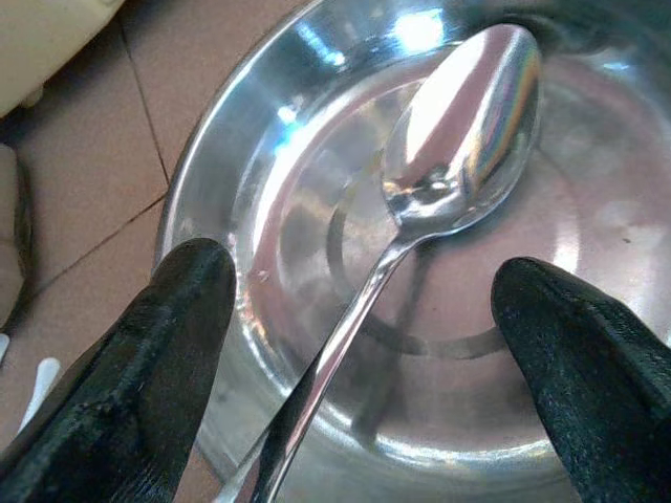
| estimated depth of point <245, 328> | 13.9 centimetres |
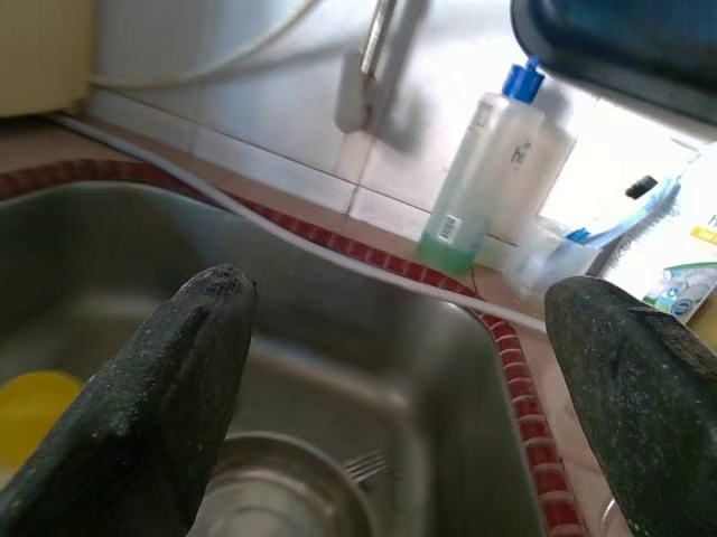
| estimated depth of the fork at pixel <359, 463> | 40.7 centimetres |
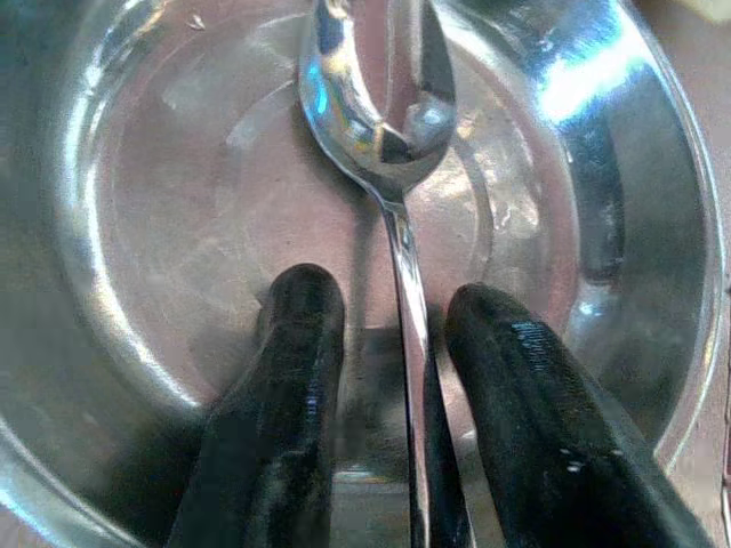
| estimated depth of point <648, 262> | 13.6 centimetres |
